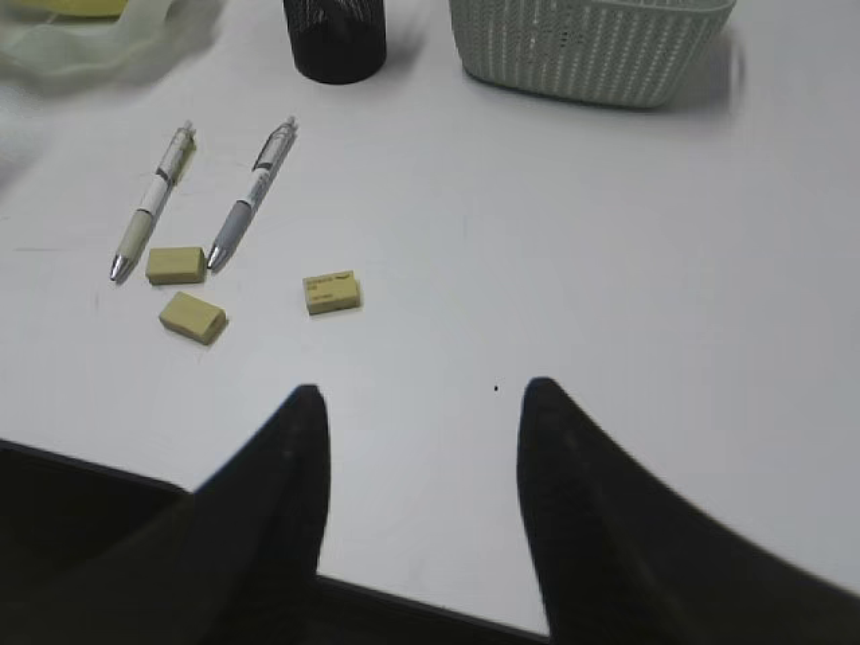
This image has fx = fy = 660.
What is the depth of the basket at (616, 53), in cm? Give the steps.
Physical span ≈ 16.9 cm
Edge pixels: (460, 53), (699, 53)
Apparent span = 699 − 460 = 239 px
Depth = focal length × physical span / apparent span = 660 × 16.9 / 239 = 46.7 cm
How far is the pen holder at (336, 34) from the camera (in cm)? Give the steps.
Physical span ≈ 7.1 cm
Edge pixels: (290, 42), (384, 42)
Apparent span = 384 − 290 = 94 px
Depth = focal length × physical span / apparent span = 660 × 7.1 / 94 = 49.9 cm
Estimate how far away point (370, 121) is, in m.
0.492
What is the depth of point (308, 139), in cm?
48.0
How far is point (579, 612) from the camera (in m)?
0.086
